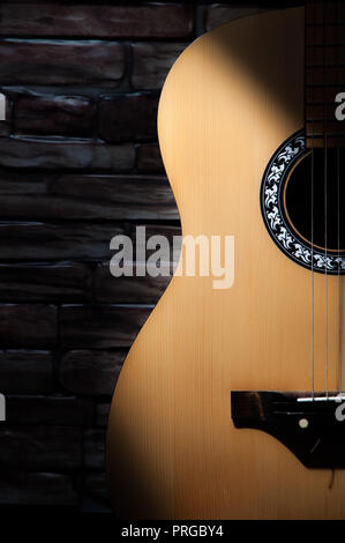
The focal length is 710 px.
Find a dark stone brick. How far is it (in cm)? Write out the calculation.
Pixel: (100, 325)
Endpoints: (60, 328), (144, 321)
Size in the image = √((144 − 60)² + (328 − 321)²) = 84 px
Actual size ≈ 8.0 cm
Depth = focal length × actual size ÷ size in the image = 710 × 8.0 ÷ 84 = 67.6 cm
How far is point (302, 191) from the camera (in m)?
0.556
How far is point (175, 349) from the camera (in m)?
0.550
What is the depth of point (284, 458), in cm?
54.0
